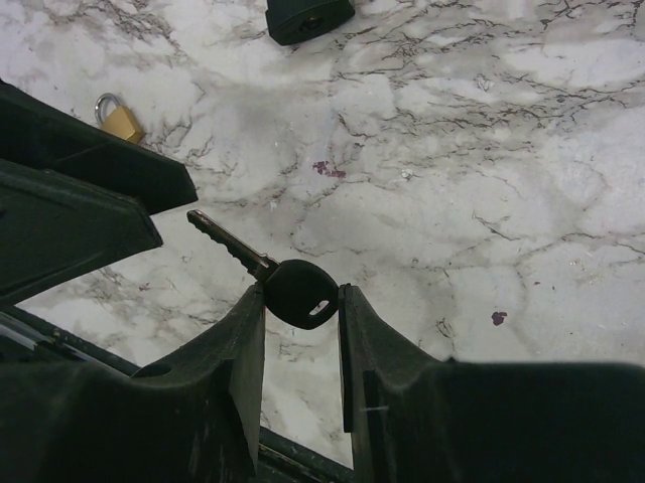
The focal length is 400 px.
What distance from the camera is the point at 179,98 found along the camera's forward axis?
1.057ft

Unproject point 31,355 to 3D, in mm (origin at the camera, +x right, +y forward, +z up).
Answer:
(-320, 425, -122)

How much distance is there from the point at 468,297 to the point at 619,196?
9.8 centimetres

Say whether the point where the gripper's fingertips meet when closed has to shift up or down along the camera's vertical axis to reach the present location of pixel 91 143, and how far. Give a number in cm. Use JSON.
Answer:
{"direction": "up", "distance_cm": 5.5}

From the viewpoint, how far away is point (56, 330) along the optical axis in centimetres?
41.1

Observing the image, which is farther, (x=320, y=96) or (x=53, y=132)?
(x=320, y=96)

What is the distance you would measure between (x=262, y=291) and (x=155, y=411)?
0.09 meters

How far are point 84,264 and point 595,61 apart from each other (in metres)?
0.26

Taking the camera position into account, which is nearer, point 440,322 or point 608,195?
point 608,195

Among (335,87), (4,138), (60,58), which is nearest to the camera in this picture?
(4,138)

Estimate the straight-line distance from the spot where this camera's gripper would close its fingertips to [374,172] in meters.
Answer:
0.14

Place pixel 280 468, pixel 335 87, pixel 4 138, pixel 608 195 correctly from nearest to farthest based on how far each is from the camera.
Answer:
pixel 4 138 → pixel 608 195 → pixel 335 87 → pixel 280 468

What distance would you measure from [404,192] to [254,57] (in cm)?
15.2

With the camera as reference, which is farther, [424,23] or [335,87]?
[335,87]

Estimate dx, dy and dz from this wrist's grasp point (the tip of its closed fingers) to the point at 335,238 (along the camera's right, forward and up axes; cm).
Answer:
(1.2, 12.9, 2.3)

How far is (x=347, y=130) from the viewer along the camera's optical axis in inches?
10.56

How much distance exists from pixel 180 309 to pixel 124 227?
0.25m

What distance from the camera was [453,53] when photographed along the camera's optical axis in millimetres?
238

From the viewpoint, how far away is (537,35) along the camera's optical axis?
0.22 metres

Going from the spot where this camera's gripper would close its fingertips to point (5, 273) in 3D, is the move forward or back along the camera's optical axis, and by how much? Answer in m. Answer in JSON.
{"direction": "back", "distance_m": 0.043}

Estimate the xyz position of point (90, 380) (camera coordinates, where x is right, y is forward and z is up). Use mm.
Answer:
(-22, 36, -13)

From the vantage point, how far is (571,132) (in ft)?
0.71

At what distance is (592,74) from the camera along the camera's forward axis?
0.21 meters

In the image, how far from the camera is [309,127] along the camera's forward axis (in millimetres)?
279

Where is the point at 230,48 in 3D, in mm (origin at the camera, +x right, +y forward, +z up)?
(-73, 300, 150)

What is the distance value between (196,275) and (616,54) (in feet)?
1.04

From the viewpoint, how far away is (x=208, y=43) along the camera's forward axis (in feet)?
1.01
